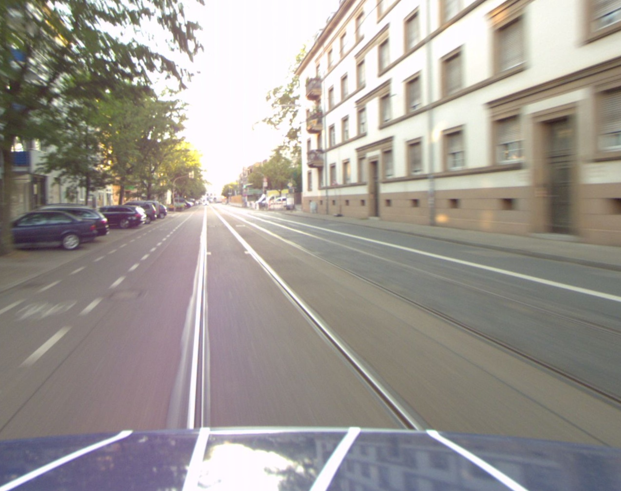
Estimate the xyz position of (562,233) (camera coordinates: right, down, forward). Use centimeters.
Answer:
(721, -48, 1549)

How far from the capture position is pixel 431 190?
22107 mm

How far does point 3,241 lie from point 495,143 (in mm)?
17092

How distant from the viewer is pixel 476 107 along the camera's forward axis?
18538 millimetres

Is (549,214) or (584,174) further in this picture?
(549,214)

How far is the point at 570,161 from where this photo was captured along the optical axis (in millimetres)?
14977

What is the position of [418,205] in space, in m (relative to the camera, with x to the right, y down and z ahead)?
(5.08, -2.10, 24.35)

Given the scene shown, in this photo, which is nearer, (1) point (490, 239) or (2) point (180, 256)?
(2) point (180, 256)

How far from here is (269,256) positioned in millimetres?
12842

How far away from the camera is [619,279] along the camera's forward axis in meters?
10.8

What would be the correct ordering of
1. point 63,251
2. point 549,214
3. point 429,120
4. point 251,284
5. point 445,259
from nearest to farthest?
point 251,284 → point 445,259 → point 63,251 → point 549,214 → point 429,120

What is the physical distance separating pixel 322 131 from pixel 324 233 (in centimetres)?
2100

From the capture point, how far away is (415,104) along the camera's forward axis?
77.5 feet

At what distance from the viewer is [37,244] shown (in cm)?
1302

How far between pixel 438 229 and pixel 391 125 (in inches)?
296

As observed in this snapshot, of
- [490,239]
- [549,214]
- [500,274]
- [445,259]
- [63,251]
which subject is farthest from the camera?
[490,239]

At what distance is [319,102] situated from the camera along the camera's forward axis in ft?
136

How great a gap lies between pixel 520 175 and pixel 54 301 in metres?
15.0

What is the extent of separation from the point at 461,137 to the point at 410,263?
10.2 meters

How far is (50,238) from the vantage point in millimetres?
13245

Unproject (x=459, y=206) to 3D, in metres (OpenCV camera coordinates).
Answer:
(5.93, -1.72, 20.67)

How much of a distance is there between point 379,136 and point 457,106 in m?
8.26

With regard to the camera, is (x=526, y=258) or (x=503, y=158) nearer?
(x=526, y=258)
